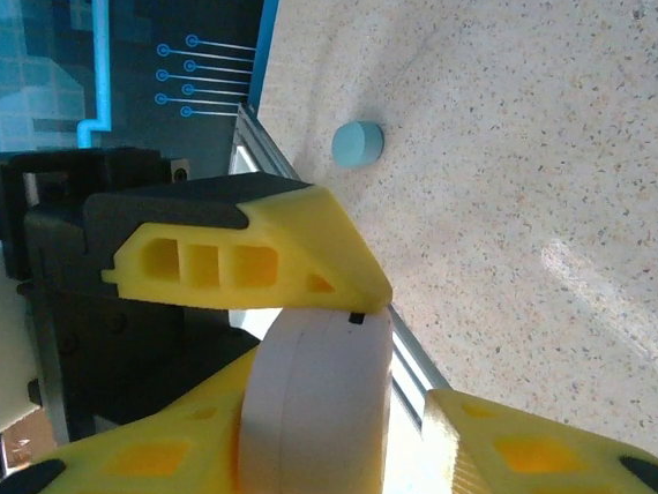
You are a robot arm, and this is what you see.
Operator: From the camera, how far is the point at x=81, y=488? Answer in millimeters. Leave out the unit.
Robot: 57
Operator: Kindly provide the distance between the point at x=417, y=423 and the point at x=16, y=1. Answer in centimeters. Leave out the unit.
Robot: 65.9
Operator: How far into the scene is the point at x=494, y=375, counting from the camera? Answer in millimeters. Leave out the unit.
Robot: 330
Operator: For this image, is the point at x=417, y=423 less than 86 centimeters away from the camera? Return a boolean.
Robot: True
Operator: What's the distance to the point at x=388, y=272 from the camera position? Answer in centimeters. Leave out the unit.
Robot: 43.2
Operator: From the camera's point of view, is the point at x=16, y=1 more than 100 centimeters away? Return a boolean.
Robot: False
